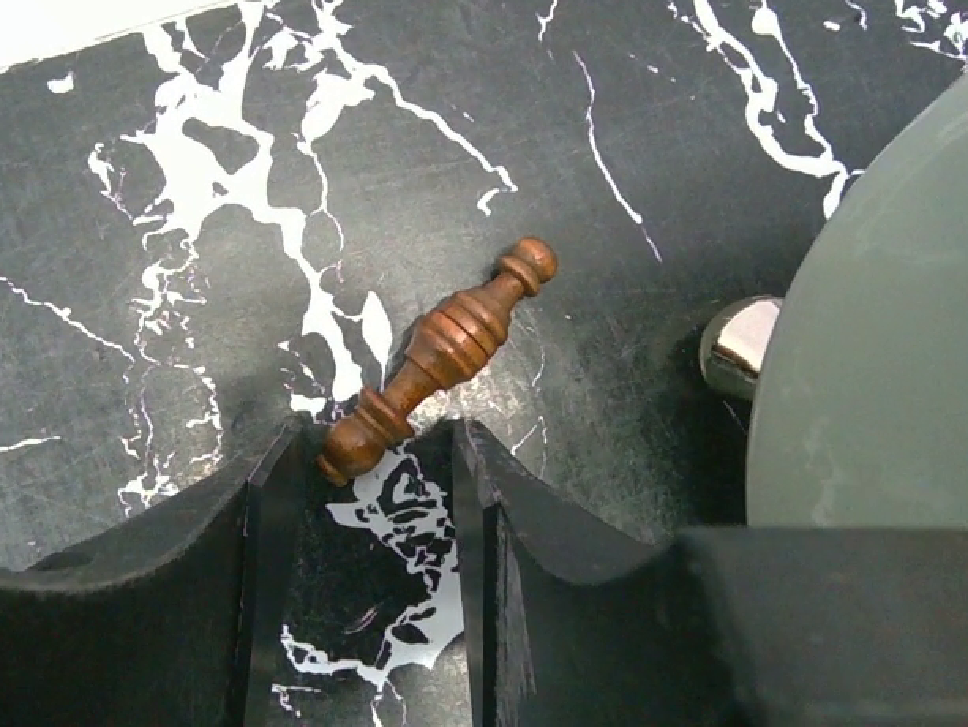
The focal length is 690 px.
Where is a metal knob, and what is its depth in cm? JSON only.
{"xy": [738, 350], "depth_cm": 14.6}
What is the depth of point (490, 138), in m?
0.16
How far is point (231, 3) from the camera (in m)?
0.16
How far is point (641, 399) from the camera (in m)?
0.16
